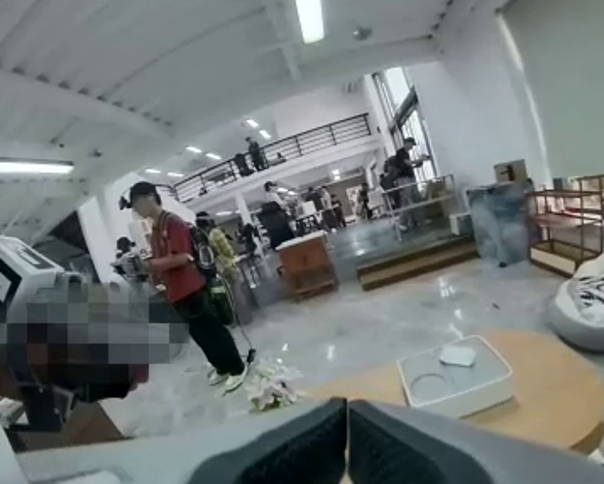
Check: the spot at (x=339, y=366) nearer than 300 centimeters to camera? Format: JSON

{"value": true}

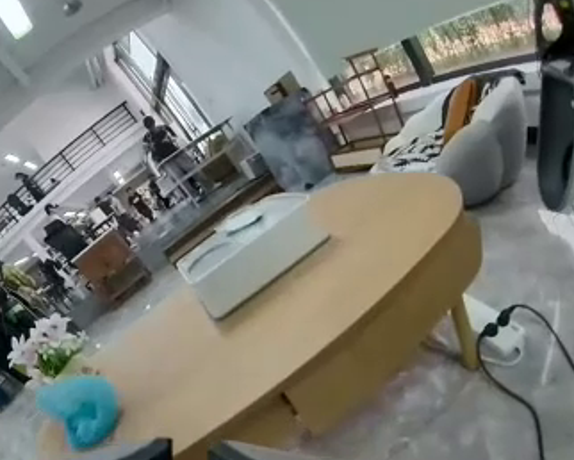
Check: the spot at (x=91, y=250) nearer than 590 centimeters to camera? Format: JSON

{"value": true}

